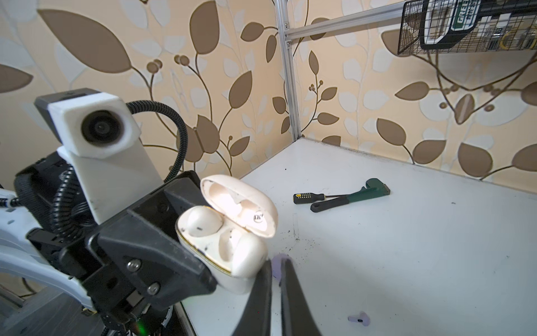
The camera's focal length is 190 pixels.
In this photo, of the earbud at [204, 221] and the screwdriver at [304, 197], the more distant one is the screwdriver.
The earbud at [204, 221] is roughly 0.7 inches across.
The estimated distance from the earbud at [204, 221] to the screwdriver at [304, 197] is 18.6 inches.
